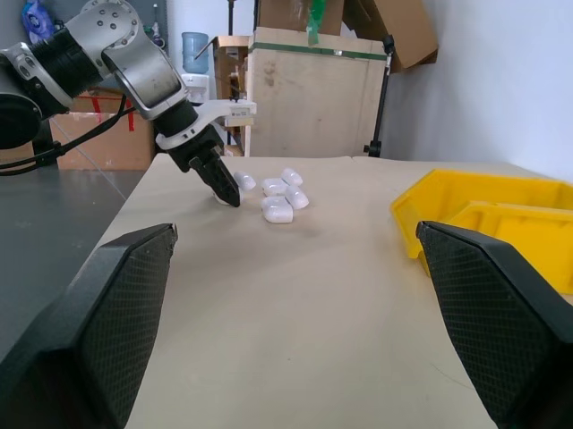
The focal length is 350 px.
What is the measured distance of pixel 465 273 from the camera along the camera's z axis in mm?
79

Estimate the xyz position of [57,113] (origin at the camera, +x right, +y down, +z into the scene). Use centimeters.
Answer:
(-22.0, -9.9, 34.5)

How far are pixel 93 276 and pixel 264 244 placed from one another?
30.8cm

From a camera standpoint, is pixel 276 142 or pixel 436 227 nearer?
pixel 436 227

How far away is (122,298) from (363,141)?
1075mm

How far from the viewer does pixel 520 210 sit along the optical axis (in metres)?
0.287

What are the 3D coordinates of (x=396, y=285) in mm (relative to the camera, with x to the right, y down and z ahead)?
(103, 65, 316)

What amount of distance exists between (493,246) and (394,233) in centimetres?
36.0

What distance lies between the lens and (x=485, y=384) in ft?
0.234

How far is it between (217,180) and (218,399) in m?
0.270

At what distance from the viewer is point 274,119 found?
1.014 metres

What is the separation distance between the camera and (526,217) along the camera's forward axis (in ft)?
0.975

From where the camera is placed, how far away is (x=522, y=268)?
0.225ft

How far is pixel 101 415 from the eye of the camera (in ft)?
0.200

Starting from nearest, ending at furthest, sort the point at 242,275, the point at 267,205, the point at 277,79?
the point at 242,275 < the point at 267,205 < the point at 277,79

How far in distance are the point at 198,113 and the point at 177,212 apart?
0.122 m

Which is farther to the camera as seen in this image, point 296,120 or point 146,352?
point 296,120

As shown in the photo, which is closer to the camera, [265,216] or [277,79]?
[265,216]

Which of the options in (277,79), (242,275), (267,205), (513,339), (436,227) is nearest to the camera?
(513,339)

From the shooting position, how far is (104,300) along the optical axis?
0.061 metres

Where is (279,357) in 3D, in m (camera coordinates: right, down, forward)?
(-0.001, 0.093, 0.226)

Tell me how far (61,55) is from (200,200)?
222 mm

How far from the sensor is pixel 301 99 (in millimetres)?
1005
